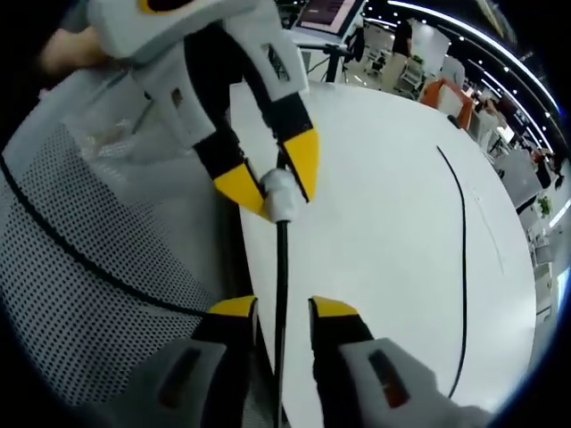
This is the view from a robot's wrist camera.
**Does the spot at pixel column 343, row 316 fall at a range of less than 0.2 m from the camera? (Y/N)**
Y

**Find the difference in distance from the camera, the spot at pixel column 256, row 120 versus the spot at pixel column 199, row 247.**
0.131 m

**How far does the camera sit from the spot at pixel column 436, row 181?**
0.304 m

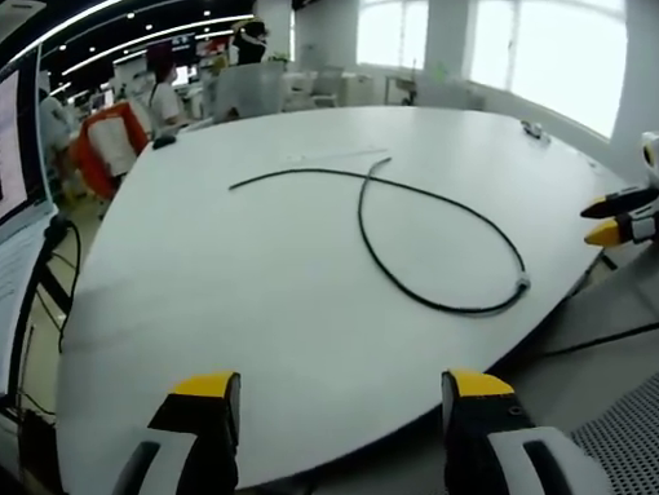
**Does the spot at pixel column 261, row 119 fall at a range of less than 2 m from the camera? (Y/N)**
Y

**How far does the camera sit from the spot at pixel column 282, row 379?**
0.238 m

